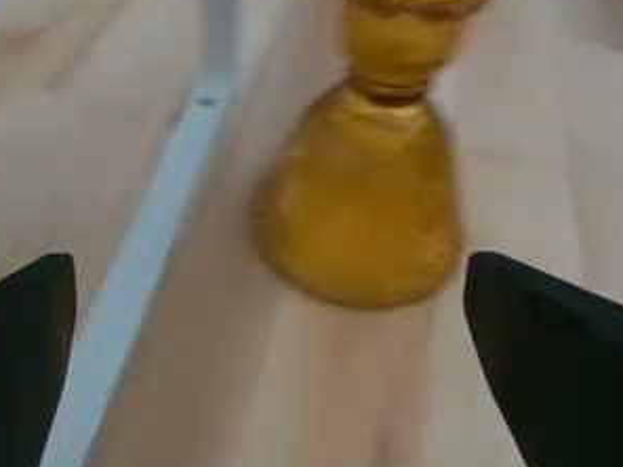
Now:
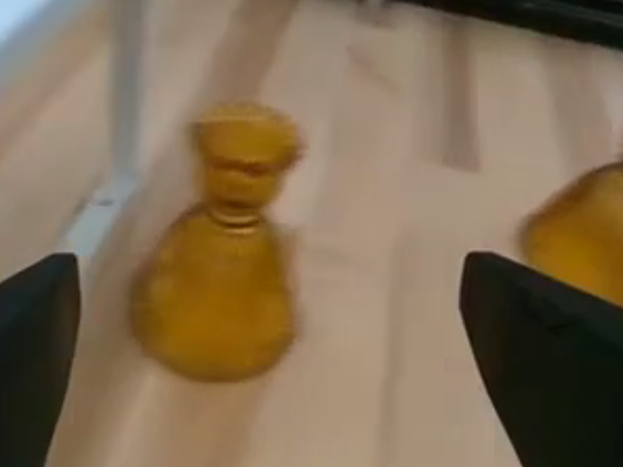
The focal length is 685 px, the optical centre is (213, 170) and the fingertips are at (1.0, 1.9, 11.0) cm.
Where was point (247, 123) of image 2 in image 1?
out of view
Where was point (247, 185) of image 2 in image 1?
[411, 42]
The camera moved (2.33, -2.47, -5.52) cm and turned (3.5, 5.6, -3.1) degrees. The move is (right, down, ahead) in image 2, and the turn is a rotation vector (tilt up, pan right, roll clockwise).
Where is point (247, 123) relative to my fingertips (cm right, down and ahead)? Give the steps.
Same point in image 1: out of view, so can't triangulate
Estimated depth ≈ 23.2 cm
Right of the camera = (x − centre x) × depth ÷ focal length = (247 − 213) × 23.2 ÷ 685 = 1.2 cm
Down from the camera = (y − centre y) × depth ÷ focal length = (123 − 170) × 23.2 ÷ 685 = -1.6 cm
Offset = (right, down, depth) − fingertips = (1.2, -1.6, 23.2) − (1.0, 1.9, 11.0) = (0.2, -3.5, 12.2) cm
Between the fingers? no
